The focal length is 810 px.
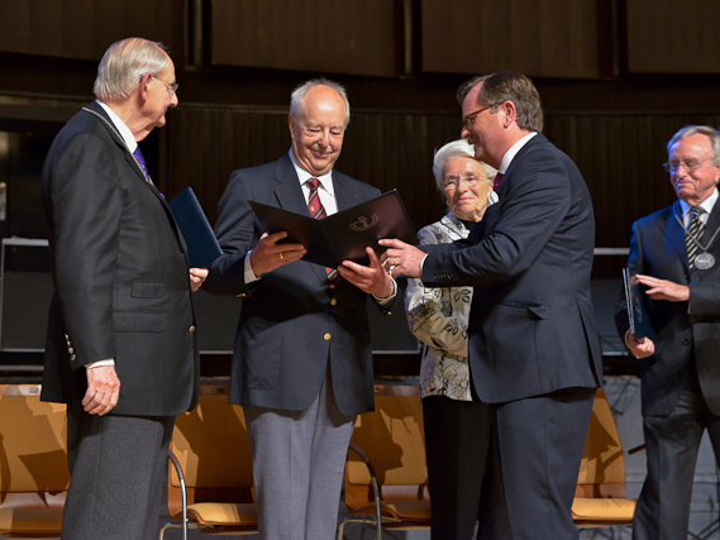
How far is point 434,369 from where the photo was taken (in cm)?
272

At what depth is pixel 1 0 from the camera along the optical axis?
6.51 meters

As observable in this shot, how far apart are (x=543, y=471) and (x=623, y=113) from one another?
6297 mm

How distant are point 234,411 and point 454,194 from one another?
125 cm

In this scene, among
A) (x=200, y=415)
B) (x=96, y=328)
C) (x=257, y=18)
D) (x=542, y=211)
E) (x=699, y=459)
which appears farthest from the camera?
(x=257, y=18)

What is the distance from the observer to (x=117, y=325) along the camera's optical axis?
1.90 m

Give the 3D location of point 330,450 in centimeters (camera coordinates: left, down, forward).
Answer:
(9, 54, 240)

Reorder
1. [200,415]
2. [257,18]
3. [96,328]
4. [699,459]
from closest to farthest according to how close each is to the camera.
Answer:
[96,328]
[200,415]
[699,459]
[257,18]

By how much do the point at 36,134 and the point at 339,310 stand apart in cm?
655

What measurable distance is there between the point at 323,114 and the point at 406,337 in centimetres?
287

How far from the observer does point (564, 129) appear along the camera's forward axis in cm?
769

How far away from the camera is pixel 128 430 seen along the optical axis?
6.35 ft

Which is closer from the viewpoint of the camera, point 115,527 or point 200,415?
point 115,527

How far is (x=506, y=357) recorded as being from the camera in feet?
7.05

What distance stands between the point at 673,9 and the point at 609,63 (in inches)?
27.4

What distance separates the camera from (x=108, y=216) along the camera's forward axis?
190 centimetres

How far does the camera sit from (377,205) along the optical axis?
6.83ft

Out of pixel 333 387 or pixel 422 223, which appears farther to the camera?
pixel 422 223

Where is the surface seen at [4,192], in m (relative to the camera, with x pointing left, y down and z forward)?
(3.50, -0.76, 7.92)

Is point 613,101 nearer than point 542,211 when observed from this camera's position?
No

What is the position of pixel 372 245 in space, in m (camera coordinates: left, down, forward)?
(-0.04, -0.07, 2.27)

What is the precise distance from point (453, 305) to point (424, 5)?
204 inches

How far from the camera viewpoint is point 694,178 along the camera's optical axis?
3.23m
